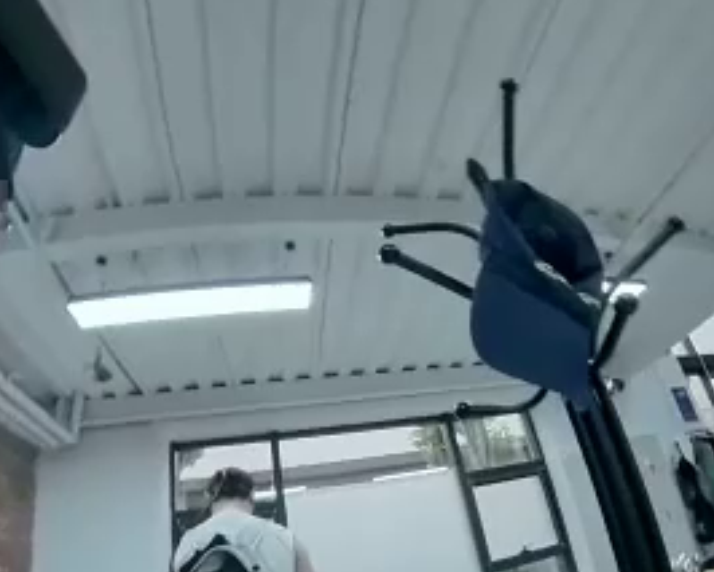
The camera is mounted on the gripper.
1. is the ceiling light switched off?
No, the ceiling light is on.
2. How distant is the coat rack at pixel x=626, y=522 from pixel x=573, y=514? Report lengths in meters.
3.90 meters.
3. Pixel x=178, y=511 or the coat rack at pixel x=626, y=522: which one is farther away from the camera?
Pixel x=178, y=511.
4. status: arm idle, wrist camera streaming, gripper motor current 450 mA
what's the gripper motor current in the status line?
450 mA
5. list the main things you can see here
A cap on a black stand, a person seen from behind, a ceiling light, dark-framed windows and a white ribbed ceiling.
6. Range to pixel x=409, y=44? Report lengths in meters.
1.57 meters.
7. For this image, determine the depth of pixel x=339, y=570. Report lengths in meters.
2.74 meters.
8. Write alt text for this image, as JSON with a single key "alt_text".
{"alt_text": "Low-angle view of a navy cap hanging on a black coat stand in a white room, with a person near the window"}
